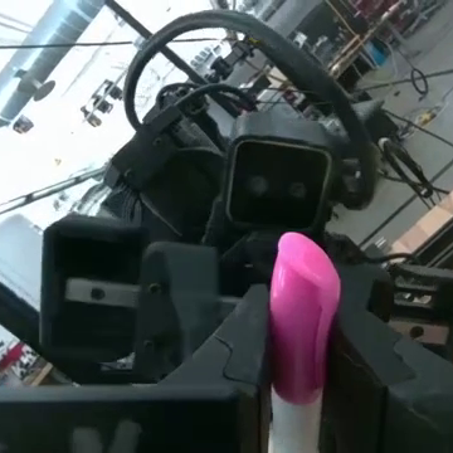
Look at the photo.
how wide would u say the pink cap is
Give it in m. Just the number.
0.012
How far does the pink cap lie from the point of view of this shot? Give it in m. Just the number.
0.078
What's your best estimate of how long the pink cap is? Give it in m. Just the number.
0.034
